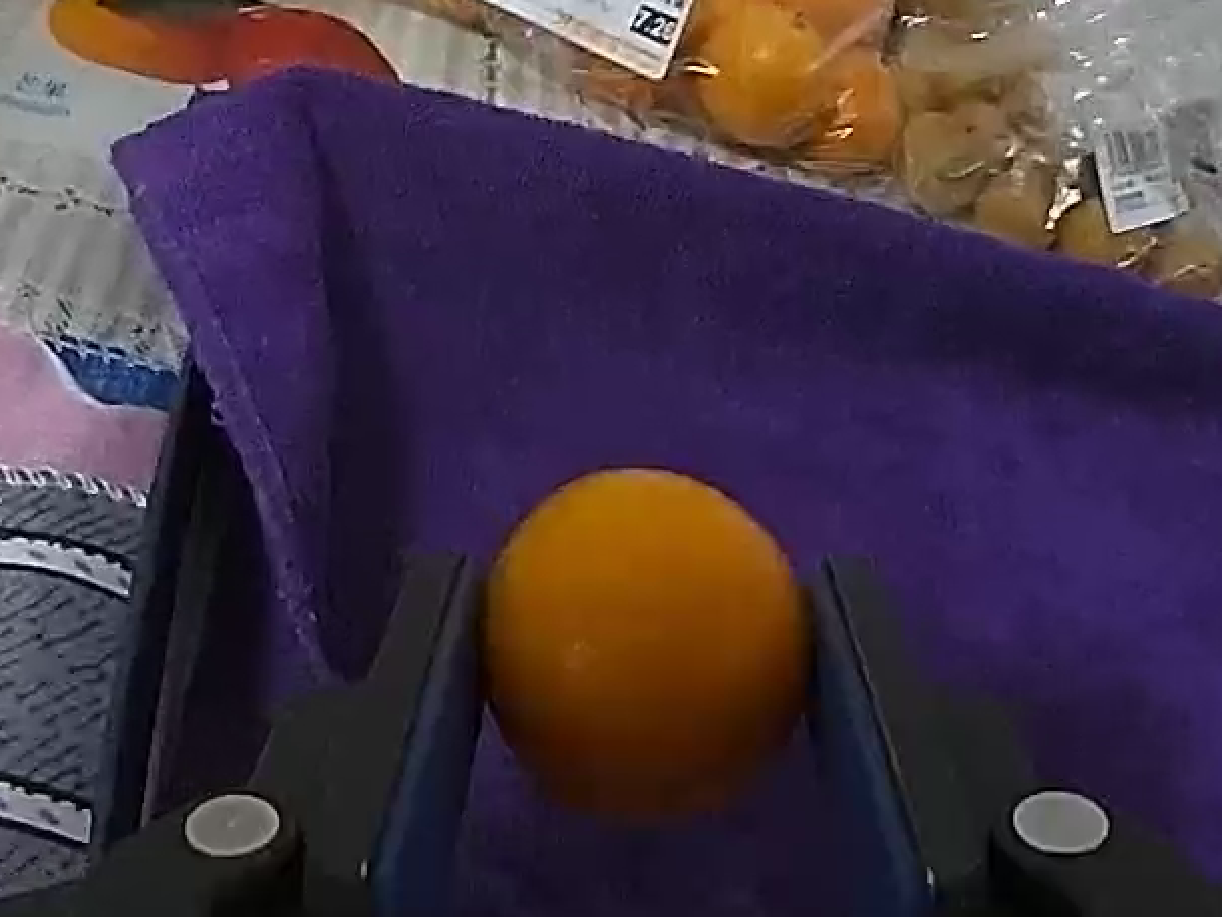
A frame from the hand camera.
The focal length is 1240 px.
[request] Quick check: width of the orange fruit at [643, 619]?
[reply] 2.9 centimetres.
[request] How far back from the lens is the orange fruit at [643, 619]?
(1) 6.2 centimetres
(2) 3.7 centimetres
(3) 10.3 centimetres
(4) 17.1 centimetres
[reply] 3
